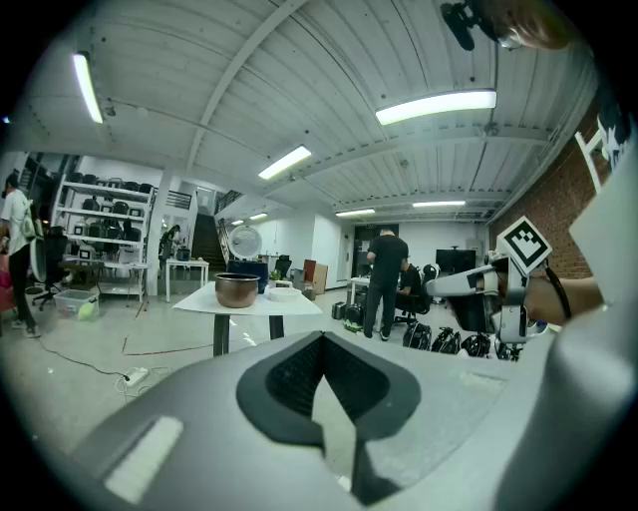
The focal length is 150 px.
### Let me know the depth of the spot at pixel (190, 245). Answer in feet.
The spot at pixel (190, 245) appears at a camera distance of 13.3 ft.

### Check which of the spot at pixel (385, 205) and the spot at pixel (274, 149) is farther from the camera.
Between the spot at pixel (385, 205) and the spot at pixel (274, 149), the greater distance from the camera belongs to the spot at pixel (385, 205).

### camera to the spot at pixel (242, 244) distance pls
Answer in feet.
The image puts the spot at pixel (242, 244) at a depth of 3.6 ft.

